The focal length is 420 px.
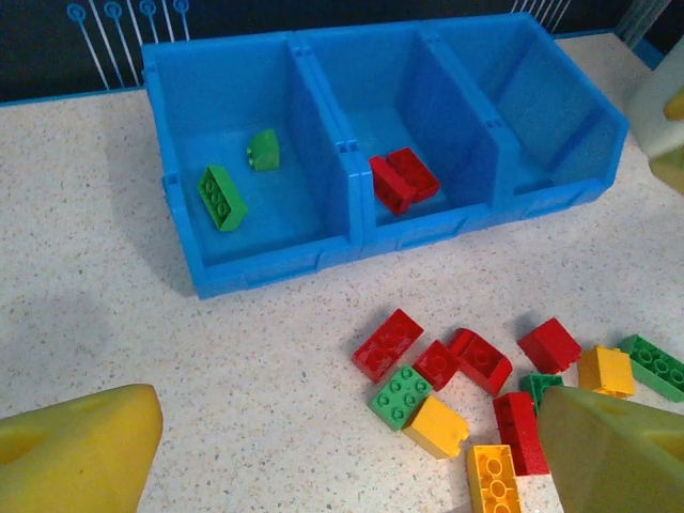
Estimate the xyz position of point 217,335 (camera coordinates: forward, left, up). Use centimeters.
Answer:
(37.8, 11.3, -7.2)

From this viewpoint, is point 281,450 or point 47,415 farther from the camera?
point 281,450

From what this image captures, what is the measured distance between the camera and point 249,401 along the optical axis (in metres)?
0.353

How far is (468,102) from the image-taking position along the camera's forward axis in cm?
41.6

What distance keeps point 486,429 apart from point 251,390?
0.210 m

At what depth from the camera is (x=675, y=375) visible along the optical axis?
1.303 ft

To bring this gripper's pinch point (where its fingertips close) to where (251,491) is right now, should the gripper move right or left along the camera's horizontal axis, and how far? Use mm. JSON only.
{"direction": "left", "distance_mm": 71}

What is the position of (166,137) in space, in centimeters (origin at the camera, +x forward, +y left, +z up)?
(34.2, 14.5, 9.8)

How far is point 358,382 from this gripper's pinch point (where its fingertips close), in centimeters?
29.1

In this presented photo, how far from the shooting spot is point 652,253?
1.615 ft

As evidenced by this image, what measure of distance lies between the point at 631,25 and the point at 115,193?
0.896 meters

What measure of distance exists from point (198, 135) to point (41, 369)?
0.289 metres

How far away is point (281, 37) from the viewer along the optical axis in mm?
427

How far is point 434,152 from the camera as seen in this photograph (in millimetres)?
491

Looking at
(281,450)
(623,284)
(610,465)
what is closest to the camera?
(610,465)

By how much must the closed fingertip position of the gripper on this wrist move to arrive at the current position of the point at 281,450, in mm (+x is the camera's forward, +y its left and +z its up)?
(244, 50, -124)

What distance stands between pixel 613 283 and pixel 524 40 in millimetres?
317

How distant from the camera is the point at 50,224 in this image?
412 millimetres

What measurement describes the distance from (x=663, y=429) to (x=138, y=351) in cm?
37.8

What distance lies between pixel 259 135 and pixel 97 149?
18.4cm

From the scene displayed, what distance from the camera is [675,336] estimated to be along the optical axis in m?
0.439

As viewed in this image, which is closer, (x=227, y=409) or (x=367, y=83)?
(x=227, y=409)

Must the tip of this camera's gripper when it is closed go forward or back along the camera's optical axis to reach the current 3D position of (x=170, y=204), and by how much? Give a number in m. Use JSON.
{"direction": "forward", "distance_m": 0.219}

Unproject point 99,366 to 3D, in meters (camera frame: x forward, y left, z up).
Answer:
(0.351, 0.206, -0.094)

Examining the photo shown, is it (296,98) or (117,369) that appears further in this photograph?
(296,98)

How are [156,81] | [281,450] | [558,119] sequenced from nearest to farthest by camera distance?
[281,450] → [156,81] → [558,119]

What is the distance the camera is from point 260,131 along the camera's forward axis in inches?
19.81
